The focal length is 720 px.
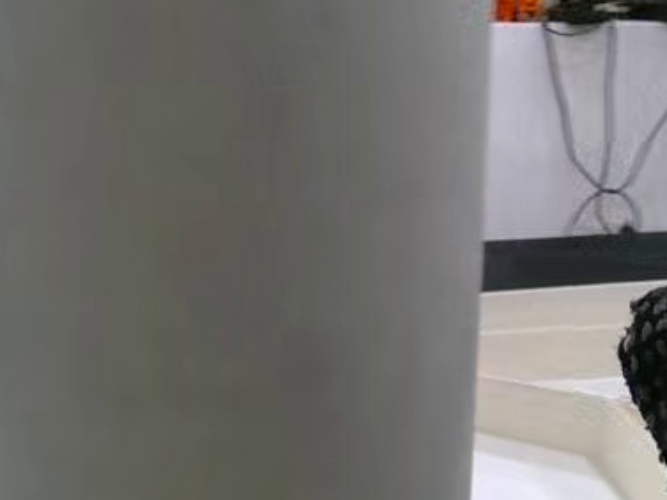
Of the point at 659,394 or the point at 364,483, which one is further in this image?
the point at 659,394

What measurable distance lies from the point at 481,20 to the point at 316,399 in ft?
0.107

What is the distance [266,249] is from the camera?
1.99 inches

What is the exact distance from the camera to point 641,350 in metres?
0.090

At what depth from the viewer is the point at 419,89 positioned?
0.053 metres

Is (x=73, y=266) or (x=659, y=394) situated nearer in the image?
(x=73, y=266)

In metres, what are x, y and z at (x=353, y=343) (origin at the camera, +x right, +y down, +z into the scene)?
(0.002, 0.007, 0.055)

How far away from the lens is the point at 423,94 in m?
0.054

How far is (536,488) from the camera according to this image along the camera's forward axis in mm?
311

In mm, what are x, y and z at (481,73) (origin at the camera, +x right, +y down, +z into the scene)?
(12, -14, 59)

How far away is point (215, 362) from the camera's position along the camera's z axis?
0.170ft

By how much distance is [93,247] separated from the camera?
4.9 cm

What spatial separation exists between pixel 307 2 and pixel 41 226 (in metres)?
0.023

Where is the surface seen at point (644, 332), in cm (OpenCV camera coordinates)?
(4.0, 1.1, 9.1)

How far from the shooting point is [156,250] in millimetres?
49

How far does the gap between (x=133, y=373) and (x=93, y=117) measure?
0.018 metres

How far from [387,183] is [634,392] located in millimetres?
57

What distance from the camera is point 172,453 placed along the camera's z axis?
54 millimetres

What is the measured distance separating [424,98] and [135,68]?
0.021m
